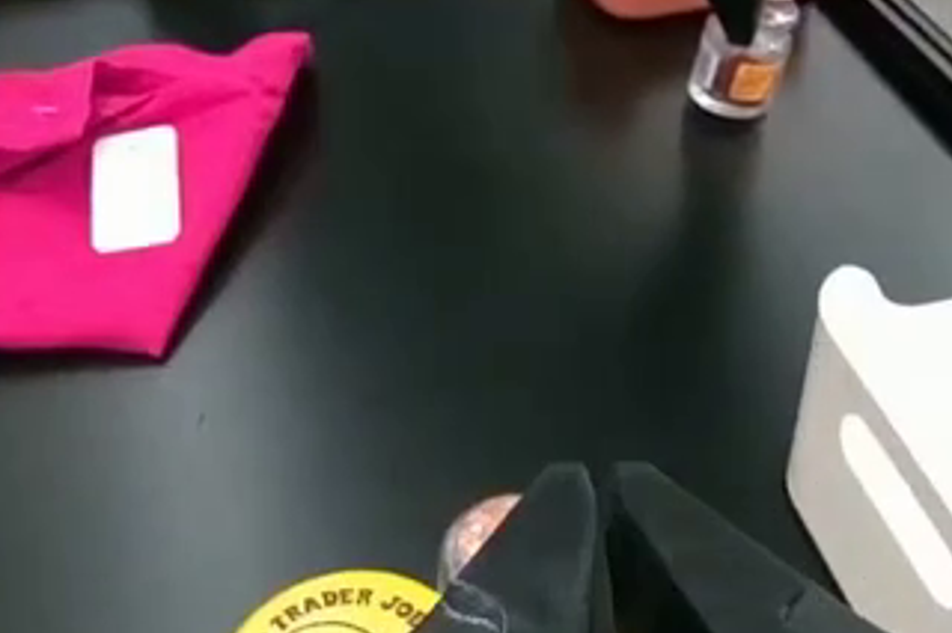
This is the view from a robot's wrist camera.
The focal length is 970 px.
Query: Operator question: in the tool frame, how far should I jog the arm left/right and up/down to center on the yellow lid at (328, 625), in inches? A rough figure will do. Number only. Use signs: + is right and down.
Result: (-2, 2)
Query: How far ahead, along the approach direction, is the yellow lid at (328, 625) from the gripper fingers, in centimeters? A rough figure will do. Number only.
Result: 5
